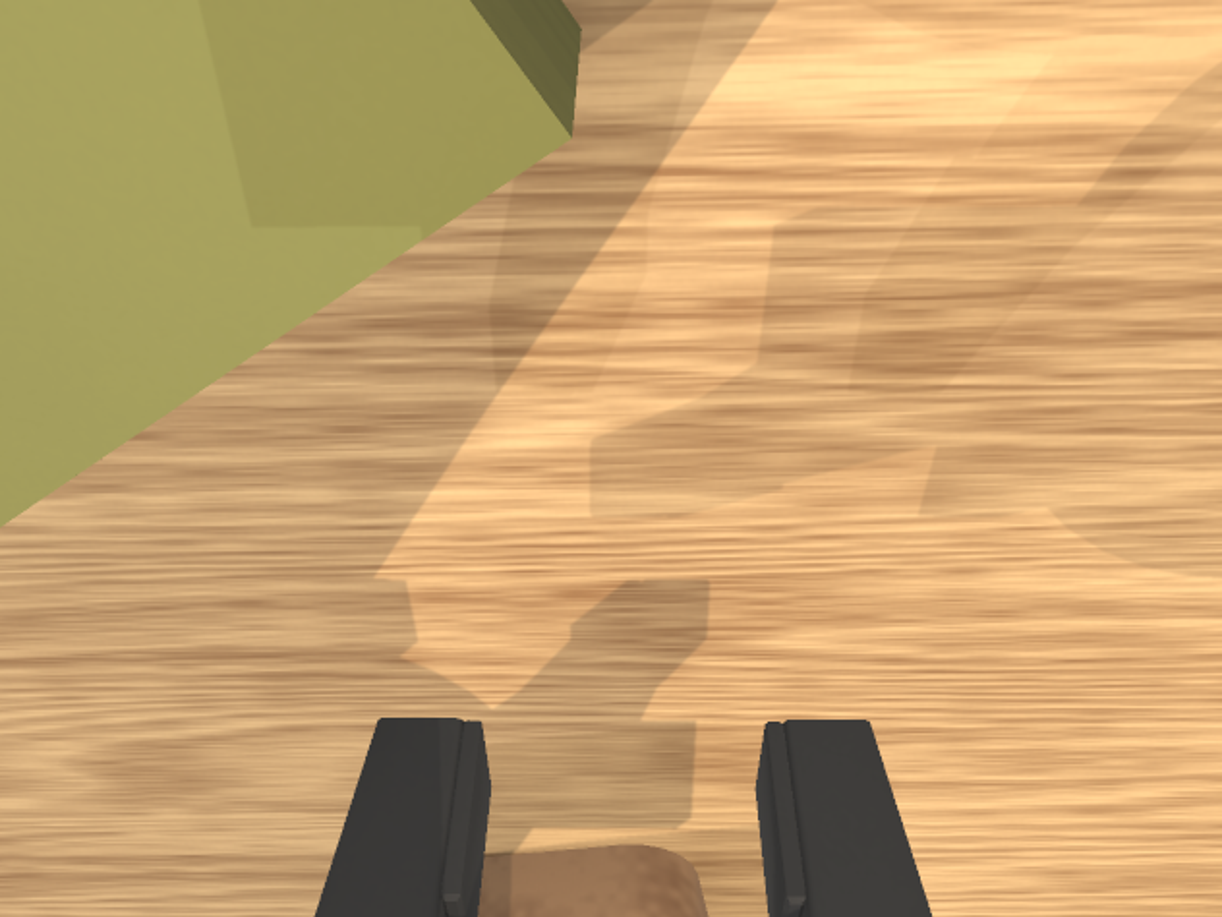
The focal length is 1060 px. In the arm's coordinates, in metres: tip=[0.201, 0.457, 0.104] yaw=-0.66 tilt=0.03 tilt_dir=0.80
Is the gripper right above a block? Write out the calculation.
Block: at (97, 231)
Spot straight below the gripper: (622, 533)
Gap right in the picture ≈ -0.037 m
Gap up in the picture ≈ 0.051 m
Picture right, in the arm's axes = (cos(yaw), sin(yaw)) = (cos(-0.66), sin(-0.66)) = (0.790, -0.613)
Picture up, in the arm's axes = (-sin(yaw), cos(yaw)) = (0.613, 0.790)
Move = gap right × picture right + gap up × picture up = -0.037 × (0.790, -0.613) + 0.051 × (0.613, 0.790) = (0.002, 0.063) m
Goal = tip + move = (0.201, 0.457) + (0.002, 0.063) = (0.203, 0.520) m
Length of the move = √(0.002² + 0.063²) = 0.063 m
Lined up (within 0.02 m)? 0.063 ≥ 0.02, so no
